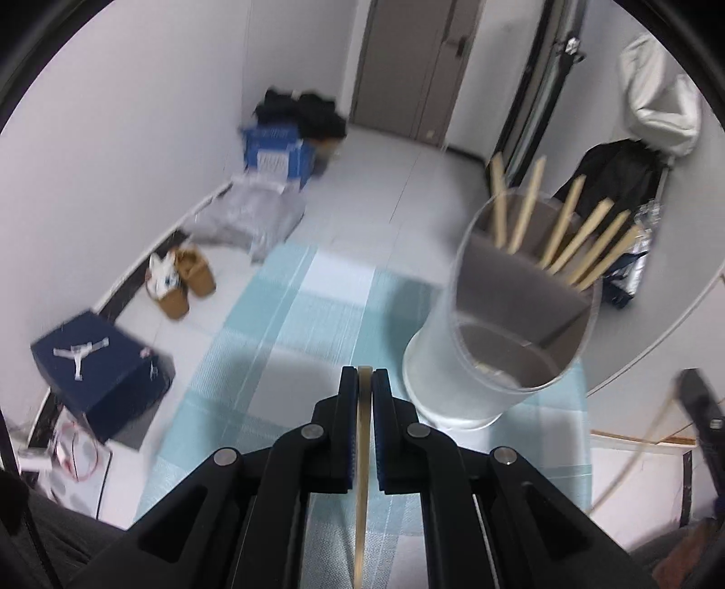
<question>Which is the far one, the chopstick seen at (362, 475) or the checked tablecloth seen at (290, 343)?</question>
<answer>checked tablecloth</answer>
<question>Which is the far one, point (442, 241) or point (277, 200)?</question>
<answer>point (442, 241)</answer>
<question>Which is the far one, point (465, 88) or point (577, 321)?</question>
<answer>point (465, 88)</answer>
